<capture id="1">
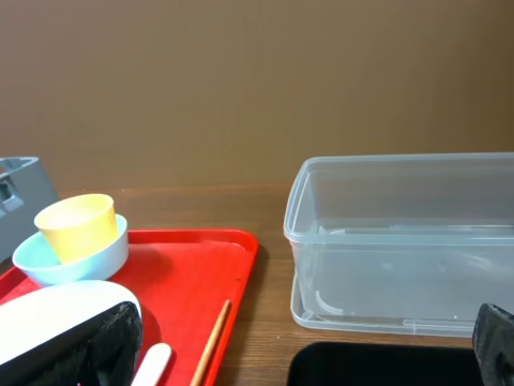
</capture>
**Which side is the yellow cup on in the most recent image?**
left

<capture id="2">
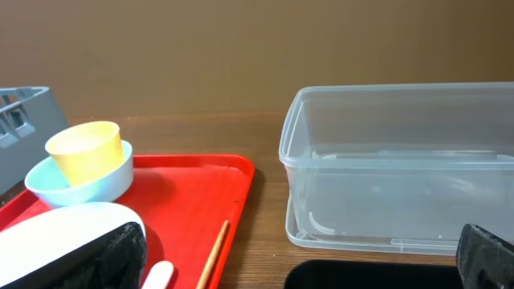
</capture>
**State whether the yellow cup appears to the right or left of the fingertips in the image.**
left

